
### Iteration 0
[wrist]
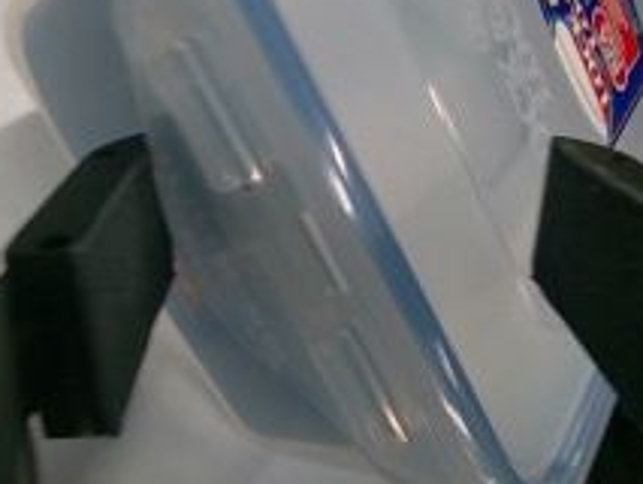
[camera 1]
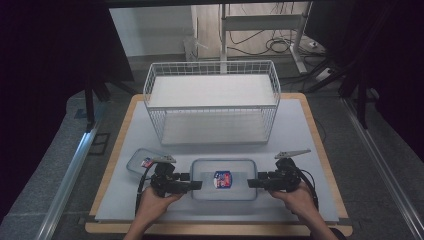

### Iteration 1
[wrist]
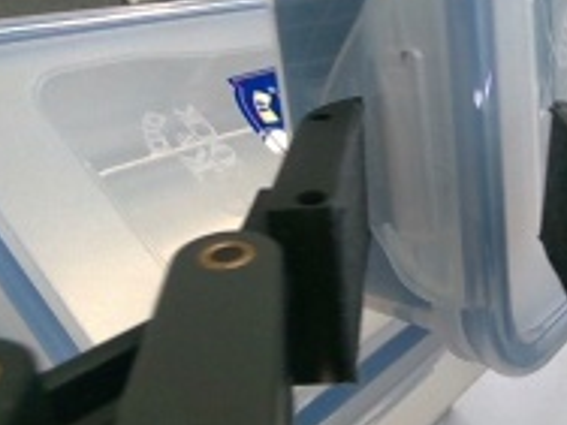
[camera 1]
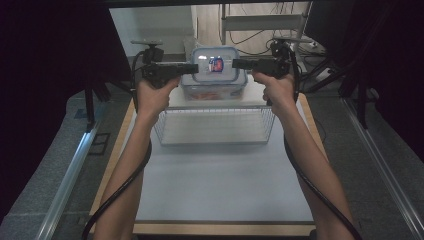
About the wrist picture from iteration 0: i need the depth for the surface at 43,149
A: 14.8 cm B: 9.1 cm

A

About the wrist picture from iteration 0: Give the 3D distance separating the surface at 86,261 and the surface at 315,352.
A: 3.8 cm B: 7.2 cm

A

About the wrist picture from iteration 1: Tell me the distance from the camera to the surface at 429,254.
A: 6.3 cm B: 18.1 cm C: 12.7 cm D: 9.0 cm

C

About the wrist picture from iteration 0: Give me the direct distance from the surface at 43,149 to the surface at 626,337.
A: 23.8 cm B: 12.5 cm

B

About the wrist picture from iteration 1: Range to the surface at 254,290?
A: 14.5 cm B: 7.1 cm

B

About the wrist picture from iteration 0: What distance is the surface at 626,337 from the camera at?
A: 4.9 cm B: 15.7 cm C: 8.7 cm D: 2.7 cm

C

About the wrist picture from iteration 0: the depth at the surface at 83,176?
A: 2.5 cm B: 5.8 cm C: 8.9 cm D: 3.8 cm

C

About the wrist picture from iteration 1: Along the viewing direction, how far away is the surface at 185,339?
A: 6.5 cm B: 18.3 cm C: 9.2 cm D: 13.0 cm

A

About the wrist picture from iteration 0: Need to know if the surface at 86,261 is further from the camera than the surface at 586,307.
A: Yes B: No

B

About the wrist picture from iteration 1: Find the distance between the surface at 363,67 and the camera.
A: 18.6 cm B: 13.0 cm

B

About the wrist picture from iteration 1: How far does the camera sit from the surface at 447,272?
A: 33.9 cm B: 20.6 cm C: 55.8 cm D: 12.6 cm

D

